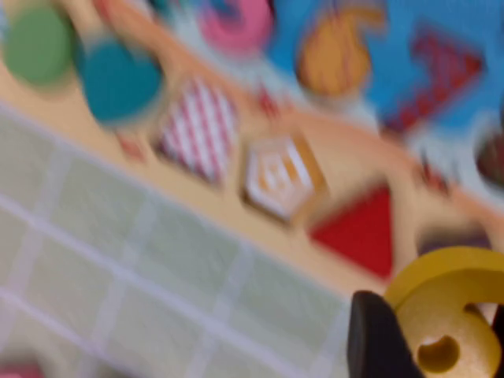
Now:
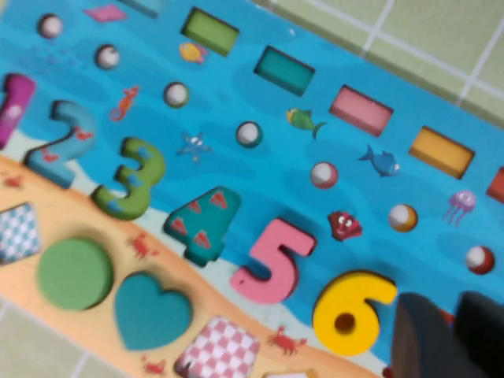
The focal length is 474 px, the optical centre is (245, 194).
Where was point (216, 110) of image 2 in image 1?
out of view
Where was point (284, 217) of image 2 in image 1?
out of view
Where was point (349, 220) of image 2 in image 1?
out of view
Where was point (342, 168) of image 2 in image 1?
out of view
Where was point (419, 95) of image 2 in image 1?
out of view
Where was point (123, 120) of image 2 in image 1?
out of view
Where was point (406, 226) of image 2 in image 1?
out of view
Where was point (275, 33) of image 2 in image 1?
out of view
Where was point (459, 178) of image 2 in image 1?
out of view
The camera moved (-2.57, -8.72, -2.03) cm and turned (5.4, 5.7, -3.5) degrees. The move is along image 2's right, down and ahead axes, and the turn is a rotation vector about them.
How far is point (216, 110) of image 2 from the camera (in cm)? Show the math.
Same point in image 1: out of view, so can't triangulate
Depth ≈ 23.6 cm
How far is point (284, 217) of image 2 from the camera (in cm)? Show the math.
Same point in image 1: out of view, so can't triangulate
Depth ≈ 23.1 cm
